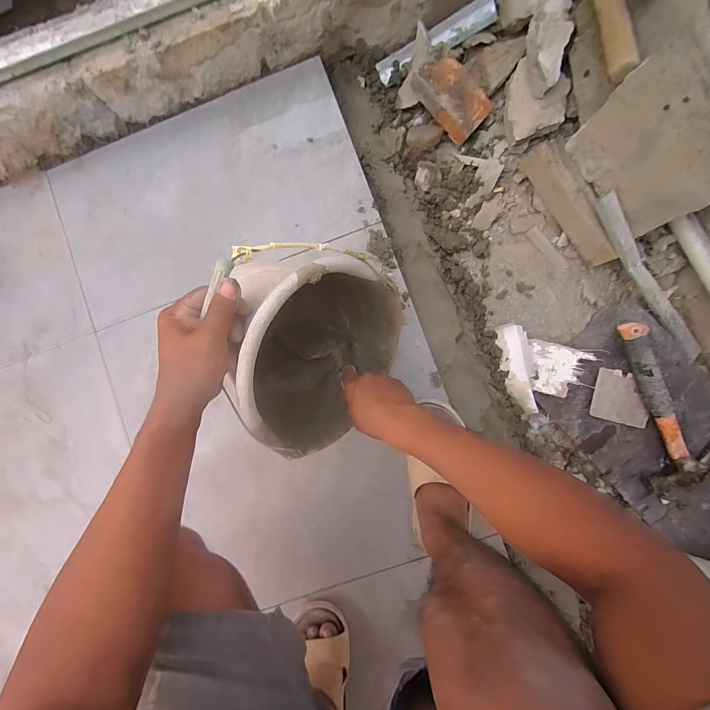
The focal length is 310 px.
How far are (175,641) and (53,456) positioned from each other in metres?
0.52

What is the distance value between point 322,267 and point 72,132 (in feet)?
2.18

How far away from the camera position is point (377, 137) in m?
0.63

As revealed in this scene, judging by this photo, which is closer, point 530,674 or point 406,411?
point 530,674

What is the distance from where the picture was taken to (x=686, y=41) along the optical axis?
1.214 ft

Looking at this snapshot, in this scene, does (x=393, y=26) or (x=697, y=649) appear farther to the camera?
(x=393, y=26)

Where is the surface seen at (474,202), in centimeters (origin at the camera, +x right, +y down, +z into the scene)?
(23.8, -30.4, 62.6)

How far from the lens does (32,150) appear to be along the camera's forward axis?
0.61m

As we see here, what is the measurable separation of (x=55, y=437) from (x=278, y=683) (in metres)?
0.61

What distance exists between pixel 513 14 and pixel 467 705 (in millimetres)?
921

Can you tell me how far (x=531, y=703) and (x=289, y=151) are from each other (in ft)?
2.45

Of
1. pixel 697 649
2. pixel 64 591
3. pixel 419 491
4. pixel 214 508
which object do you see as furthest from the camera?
pixel 214 508

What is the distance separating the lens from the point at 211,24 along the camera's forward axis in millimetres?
514

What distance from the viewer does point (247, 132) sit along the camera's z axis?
1.998 ft

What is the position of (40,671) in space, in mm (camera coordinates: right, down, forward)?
(-213, 215, 213)

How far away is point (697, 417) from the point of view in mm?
547

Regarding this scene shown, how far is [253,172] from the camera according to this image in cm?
60.4

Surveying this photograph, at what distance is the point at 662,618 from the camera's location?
0.20 metres

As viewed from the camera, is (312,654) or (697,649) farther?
(312,654)

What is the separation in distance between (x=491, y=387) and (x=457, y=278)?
0.22 metres

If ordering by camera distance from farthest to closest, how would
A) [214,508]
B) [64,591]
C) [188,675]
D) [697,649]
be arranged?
1. [214,508]
2. [188,675]
3. [64,591]
4. [697,649]

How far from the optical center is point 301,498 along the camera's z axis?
57.2 centimetres

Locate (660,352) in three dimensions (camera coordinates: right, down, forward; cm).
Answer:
(53.4, -0.5, 55.0)
